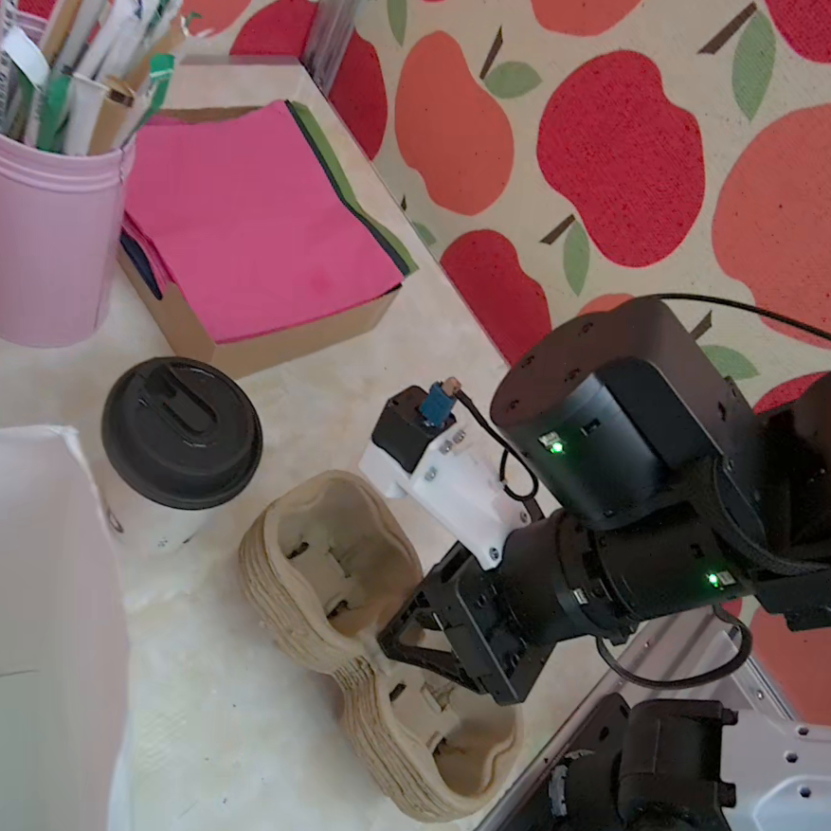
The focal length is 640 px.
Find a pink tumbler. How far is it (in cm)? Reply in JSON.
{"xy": [32, 203], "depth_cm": 35.5}
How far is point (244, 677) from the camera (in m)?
0.430
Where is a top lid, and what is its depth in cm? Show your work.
Pixel: (184, 428)
Endpoints: (102, 433), (261, 433)
Span in the image = 261 − 102 = 159 px
Actual span ≈ 8.3 cm
Depth = focal length × actual span / span in the image = 640 × 8.3 / 159 = 33.4 cm
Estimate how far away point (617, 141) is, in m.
0.598
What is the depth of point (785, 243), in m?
0.535
